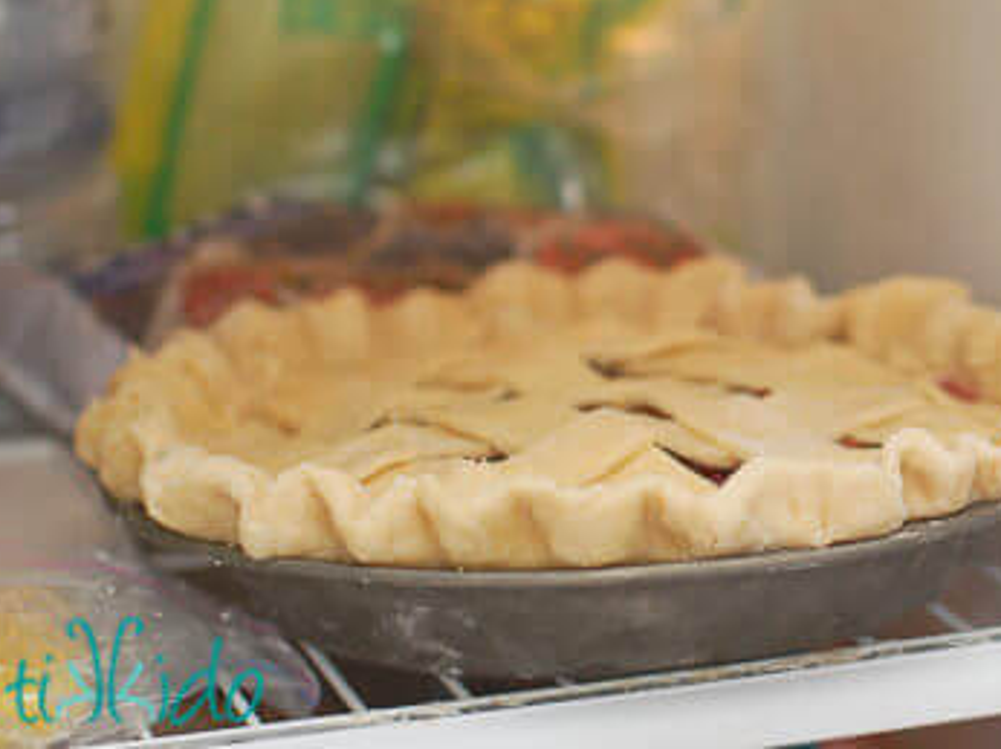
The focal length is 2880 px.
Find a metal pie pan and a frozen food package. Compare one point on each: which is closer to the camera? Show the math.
Metal pie pan: at (606, 602), depth ≈ 63.9 cm
Frozen food package: at (360, 47), depth ≈ 108.4 cm
Compare the depths: 63.9 < 108.4
Answer: metal pie pan
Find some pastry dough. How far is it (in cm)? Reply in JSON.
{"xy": [588, 414], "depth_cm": 71.6}
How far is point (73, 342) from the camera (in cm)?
86.4
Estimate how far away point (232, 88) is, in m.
1.072
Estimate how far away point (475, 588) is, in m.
0.637
